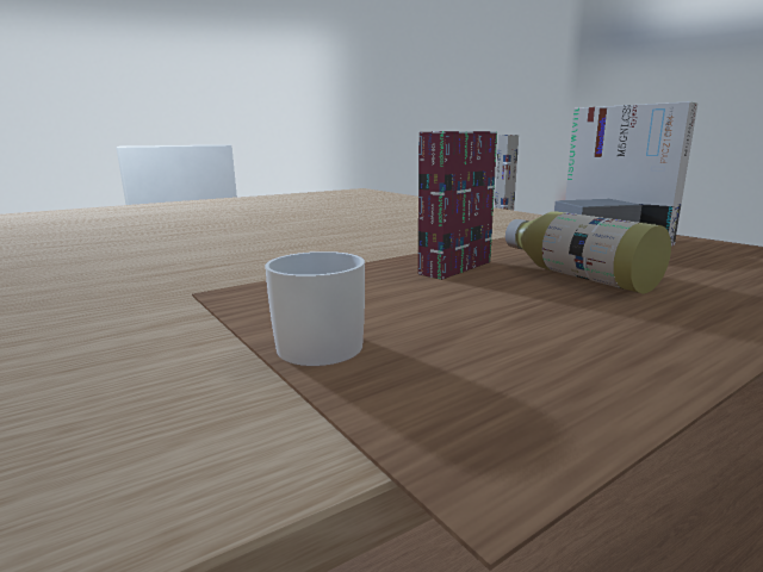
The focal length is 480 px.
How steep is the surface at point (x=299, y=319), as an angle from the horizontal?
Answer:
87 degrees.
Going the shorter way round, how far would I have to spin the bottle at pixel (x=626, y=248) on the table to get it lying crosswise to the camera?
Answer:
58 degrees.
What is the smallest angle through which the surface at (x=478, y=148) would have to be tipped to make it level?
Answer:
90 degrees.
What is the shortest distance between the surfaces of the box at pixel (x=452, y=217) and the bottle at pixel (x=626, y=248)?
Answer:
1.6 cm.
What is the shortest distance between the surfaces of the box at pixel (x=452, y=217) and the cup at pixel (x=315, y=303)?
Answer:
14.3 cm.
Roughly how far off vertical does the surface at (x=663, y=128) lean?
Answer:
0 degrees.
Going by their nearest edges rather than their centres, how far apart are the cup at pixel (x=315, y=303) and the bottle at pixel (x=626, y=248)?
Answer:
21.2 cm.
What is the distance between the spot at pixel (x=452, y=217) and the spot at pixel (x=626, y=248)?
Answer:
14.3 cm.
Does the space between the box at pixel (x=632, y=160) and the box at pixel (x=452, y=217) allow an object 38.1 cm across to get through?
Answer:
No.
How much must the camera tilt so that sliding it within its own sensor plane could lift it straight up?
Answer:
17 degrees.
